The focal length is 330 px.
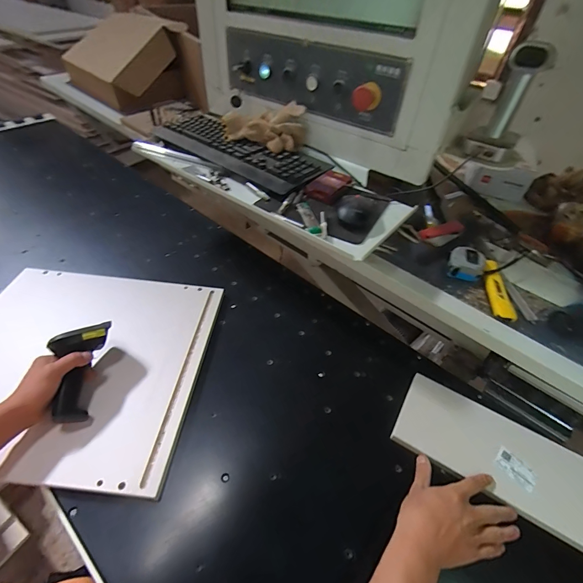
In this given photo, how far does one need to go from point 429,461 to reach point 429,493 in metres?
0.067

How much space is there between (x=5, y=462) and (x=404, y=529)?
1.874 ft

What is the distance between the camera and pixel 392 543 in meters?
0.411

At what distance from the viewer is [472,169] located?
0.894 metres

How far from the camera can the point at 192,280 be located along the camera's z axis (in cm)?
78.3

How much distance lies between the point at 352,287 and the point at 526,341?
73.3cm

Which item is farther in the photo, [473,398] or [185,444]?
[473,398]

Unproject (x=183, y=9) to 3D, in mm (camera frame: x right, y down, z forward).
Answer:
(-447, -1170, 1349)

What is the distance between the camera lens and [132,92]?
119.2 cm

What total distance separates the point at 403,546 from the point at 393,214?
51.0 centimetres

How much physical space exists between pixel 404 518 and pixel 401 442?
0.123m

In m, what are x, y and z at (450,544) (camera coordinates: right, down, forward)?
(0.199, 0.318, 0.409)

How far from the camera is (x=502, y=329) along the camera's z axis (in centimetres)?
54.4

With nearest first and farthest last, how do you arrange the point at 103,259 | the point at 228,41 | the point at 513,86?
the point at 513,86 < the point at 228,41 < the point at 103,259

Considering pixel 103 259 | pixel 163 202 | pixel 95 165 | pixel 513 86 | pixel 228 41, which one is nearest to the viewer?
pixel 513 86

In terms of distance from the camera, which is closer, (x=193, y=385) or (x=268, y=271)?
(x=193, y=385)

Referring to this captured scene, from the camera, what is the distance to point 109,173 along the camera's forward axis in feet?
3.843

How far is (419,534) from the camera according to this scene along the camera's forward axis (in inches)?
16.21

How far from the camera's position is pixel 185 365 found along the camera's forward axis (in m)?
0.613

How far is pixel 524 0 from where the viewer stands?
5.224ft

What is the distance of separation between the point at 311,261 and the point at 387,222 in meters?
0.630

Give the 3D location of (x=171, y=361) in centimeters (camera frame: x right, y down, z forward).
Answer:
(-22.4, 13.1, 61.1)

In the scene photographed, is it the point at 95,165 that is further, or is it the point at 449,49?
the point at 95,165
